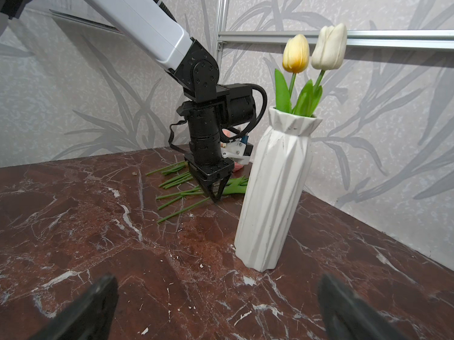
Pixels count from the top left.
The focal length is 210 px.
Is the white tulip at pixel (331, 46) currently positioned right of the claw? yep
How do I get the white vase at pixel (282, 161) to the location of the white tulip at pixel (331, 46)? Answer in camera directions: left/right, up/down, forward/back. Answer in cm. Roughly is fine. right: 4, up: 12 and back: 5
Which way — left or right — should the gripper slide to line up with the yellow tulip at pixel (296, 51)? right
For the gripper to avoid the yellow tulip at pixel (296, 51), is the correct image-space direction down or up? down
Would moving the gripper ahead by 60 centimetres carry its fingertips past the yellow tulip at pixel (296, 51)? yep
